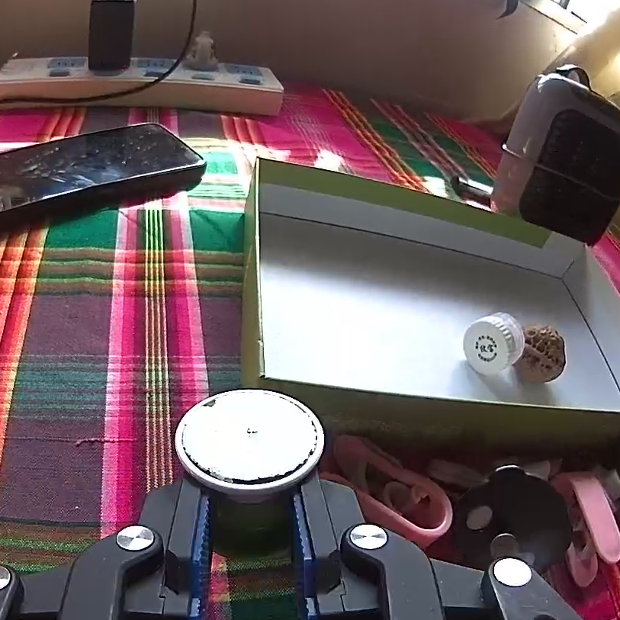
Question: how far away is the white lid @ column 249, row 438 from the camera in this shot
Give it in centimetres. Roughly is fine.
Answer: 11 cm

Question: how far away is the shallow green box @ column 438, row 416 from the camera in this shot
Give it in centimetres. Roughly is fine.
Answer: 15 cm

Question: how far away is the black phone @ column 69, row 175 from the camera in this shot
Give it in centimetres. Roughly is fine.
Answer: 25 cm

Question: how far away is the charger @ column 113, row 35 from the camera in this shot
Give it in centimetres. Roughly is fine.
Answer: 33 cm

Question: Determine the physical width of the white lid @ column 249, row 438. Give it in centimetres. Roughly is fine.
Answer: 3 cm

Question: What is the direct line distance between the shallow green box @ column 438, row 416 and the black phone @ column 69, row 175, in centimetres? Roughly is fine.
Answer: 23 cm

